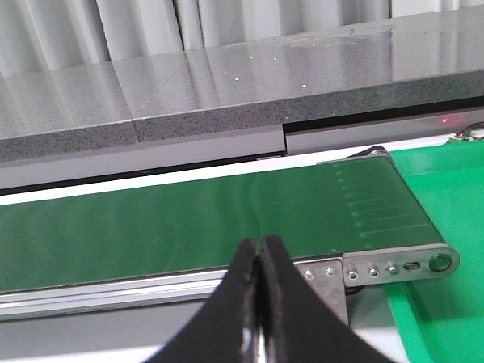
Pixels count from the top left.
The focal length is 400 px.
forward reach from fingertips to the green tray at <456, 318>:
0.150 m.
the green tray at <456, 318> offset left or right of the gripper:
Right 0.150 m.
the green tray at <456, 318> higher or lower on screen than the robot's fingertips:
Lower.
